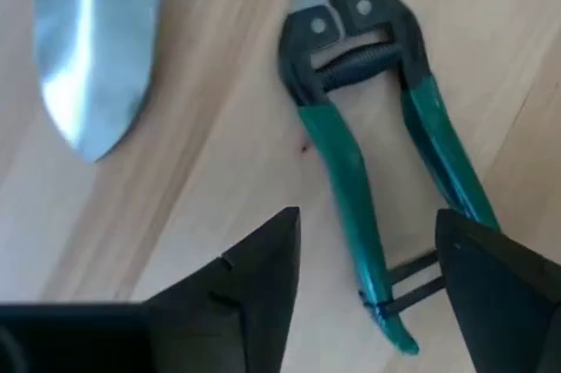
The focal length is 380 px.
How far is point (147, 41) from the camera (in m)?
0.107
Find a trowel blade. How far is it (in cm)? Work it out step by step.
Pixel: (91, 46)
Edge pixels: (35, 54), (153, 56)
Span in pixels = √((153 - 35)² + (56 - 54)²) = 118 px
Physical span ≈ 3.1 cm
Depth = focal length × physical span / span in pixels = 380 × 3.1 / 118 = 10.0 cm
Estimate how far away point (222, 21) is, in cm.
11.5
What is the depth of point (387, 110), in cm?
12.9
